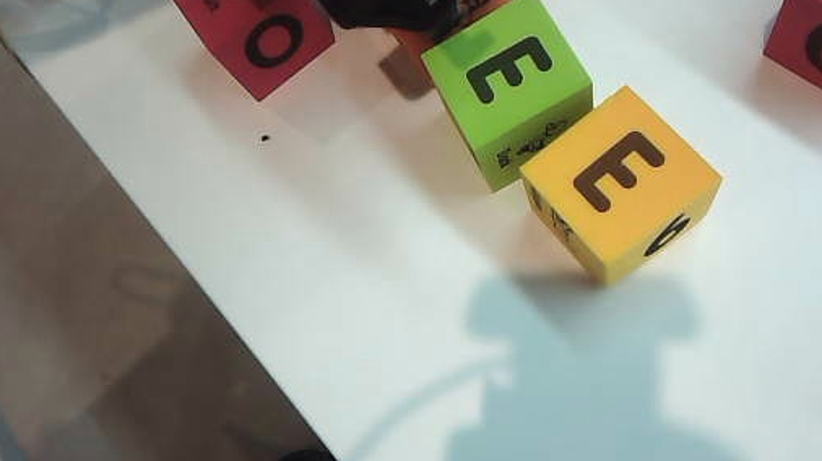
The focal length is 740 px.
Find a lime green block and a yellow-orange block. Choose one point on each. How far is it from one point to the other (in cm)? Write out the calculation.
Lime green block: at (514, 85), depth ≈ 28.6 cm
Yellow-orange block: at (618, 187), depth ≈ 26.6 cm
Offset in the image plane ≈ 5.4 cm
Depth offset = 28.6 − 26.6 = 2.0 cm
Distance = √(offset in the image plane² + depth offset²) = √(5.4² + 2.0²) = 5.8 cm
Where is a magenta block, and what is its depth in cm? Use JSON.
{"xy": [249, 12], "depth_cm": 33.1}
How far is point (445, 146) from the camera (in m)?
0.34
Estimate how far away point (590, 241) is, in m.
0.27
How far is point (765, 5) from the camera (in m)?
0.32
